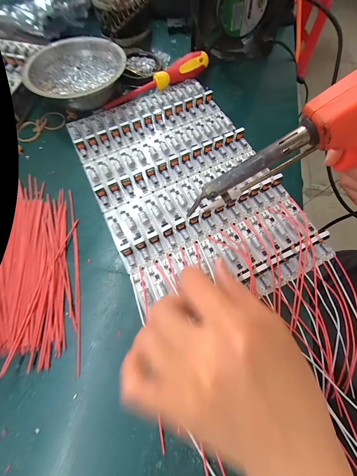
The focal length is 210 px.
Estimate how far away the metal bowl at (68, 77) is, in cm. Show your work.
Edge pixels: (21, 73), (122, 73)
Physical span ≈ 13.8 cm
Span in the image = 122 - 21 = 101 px
Depth = focal length · physical span / span in the image = 210 · 13.8 / 101 = 28.7 cm
